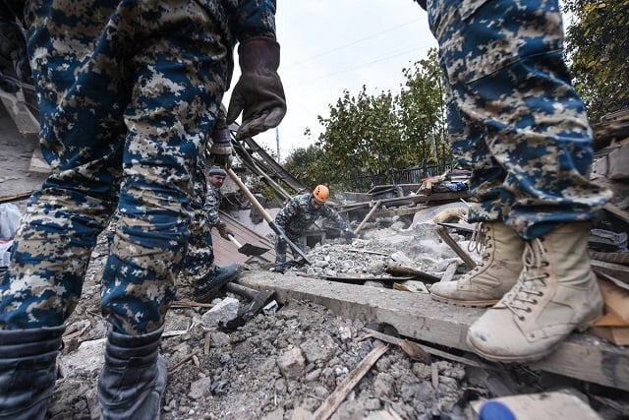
The image puts the black shoe at (215, 282) at a depth of 1.53m.
The distance from the camera to the spot at (191, 127) is 0.87m.
The spot at (572, 239) has a depth from the camera of 0.77m.
